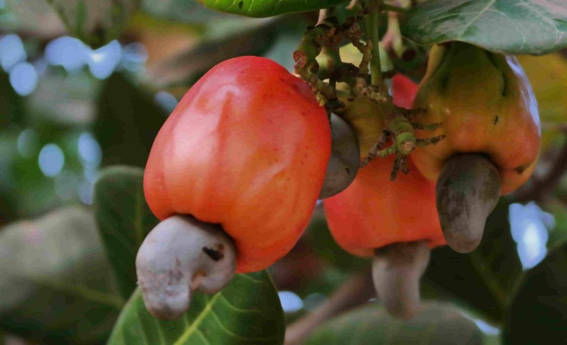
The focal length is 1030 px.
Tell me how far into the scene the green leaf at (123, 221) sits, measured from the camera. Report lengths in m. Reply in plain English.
The green leaf at (123, 221) appears at a camera distance of 0.479 metres.
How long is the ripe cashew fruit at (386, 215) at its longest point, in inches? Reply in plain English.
From one end to the other, the ripe cashew fruit at (386, 215) is roughly 3.4 inches.
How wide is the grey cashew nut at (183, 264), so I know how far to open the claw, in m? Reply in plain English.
Width-wise, the grey cashew nut at (183, 264) comes in at 0.026 metres.
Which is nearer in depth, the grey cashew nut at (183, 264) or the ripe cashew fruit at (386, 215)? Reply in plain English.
Between the ripe cashew fruit at (386, 215) and the grey cashew nut at (183, 264), the nearer to the camera turns out to be the grey cashew nut.
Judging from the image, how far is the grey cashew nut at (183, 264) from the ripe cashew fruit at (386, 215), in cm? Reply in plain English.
Between the grey cashew nut at (183, 264) and the ripe cashew fruit at (386, 215), the distance is 11.5 centimetres.
